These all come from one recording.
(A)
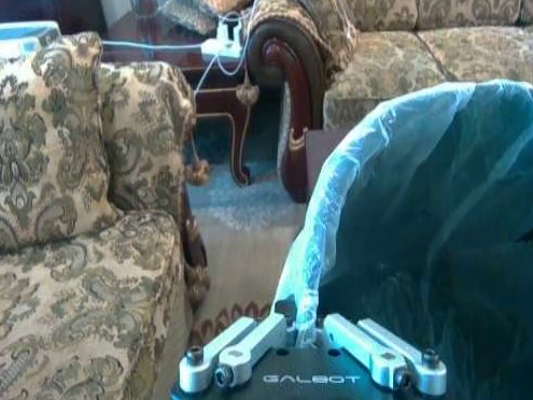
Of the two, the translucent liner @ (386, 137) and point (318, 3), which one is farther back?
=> point (318, 3)
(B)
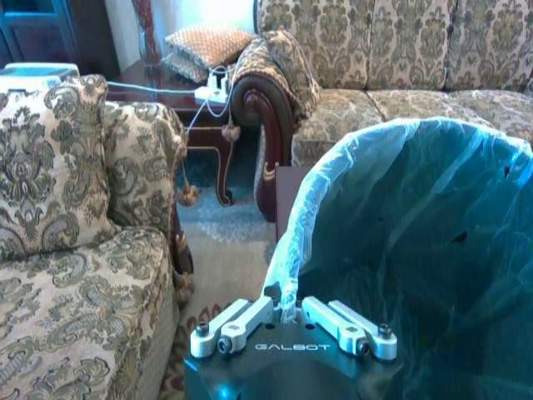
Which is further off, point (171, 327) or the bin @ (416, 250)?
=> point (171, 327)
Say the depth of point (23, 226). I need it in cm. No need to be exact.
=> 76 cm
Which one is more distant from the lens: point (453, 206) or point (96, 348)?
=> point (96, 348)
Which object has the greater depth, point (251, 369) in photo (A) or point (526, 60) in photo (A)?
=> point (526, 60) in photo (A)
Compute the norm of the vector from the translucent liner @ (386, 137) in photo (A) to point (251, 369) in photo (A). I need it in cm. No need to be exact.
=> 12 cm
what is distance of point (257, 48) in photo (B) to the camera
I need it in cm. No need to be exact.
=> 153 cm
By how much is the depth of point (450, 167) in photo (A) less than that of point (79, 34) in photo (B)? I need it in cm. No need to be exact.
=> 149 cm
